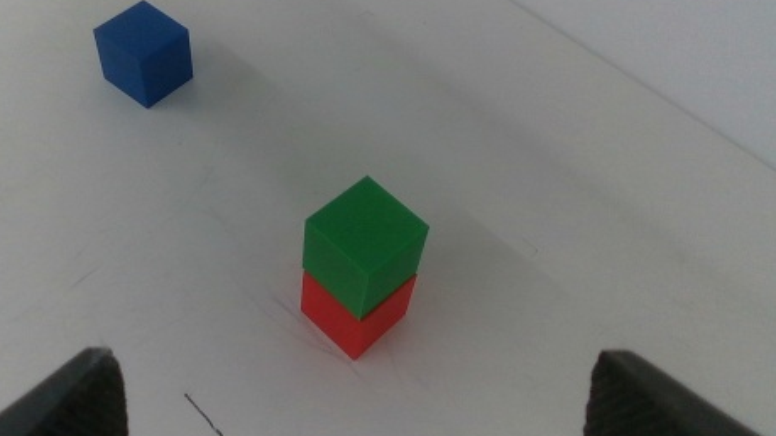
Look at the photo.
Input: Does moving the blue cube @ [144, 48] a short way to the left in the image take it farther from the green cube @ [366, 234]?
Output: yes
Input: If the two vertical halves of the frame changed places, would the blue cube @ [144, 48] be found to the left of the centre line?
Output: no
